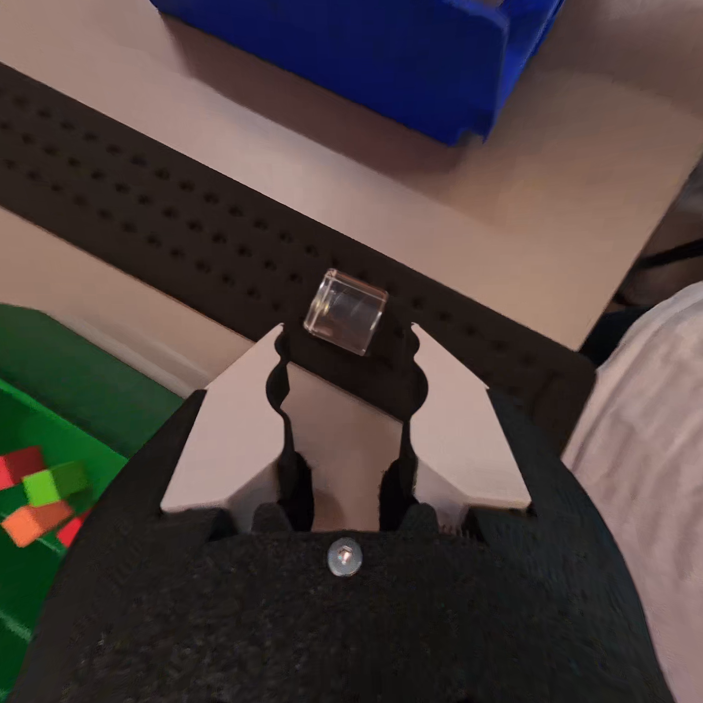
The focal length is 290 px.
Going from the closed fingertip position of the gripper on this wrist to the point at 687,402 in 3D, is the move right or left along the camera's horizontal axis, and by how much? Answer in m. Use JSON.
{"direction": "right", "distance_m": 0.257}

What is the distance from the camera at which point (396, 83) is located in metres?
0.183

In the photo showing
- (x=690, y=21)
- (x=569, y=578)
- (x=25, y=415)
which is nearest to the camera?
(x=569, y=578)

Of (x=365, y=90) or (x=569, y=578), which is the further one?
(x=365, y=90)

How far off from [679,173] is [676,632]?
0.988 ft

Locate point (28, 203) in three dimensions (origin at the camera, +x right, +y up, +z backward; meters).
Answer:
(-0.243, 0.112, -0.222)

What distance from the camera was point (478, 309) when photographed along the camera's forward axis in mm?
204

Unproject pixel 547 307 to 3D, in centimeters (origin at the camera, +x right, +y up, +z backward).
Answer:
(14.4, 3.2, -21.6)

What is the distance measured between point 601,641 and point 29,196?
1.205 ft

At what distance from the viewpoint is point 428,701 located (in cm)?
3.7

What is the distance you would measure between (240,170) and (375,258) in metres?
0.134

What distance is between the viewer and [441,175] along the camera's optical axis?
220 millimetres

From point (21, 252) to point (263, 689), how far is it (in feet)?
1.228

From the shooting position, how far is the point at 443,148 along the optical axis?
0.718 ft

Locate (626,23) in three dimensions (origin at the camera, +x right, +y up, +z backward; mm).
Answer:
(190, 226, -203)

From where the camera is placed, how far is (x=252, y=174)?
233 millimetres

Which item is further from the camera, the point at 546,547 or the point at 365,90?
the point at 365,90

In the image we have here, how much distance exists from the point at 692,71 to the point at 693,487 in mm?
284

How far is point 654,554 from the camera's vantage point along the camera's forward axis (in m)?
0.206

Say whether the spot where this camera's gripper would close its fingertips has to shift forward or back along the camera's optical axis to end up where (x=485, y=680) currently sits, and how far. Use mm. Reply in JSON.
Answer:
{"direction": "back", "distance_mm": 115}

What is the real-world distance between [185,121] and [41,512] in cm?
33.9

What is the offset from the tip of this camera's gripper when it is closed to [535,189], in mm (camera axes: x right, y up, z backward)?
(133, 103, -61)

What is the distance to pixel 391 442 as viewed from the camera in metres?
0.234

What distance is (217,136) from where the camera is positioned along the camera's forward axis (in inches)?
9.23

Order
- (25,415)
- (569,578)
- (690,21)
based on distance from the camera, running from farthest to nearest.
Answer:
(25,415)
(690,21)
(569,578)

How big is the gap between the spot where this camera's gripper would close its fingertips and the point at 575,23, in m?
0.271
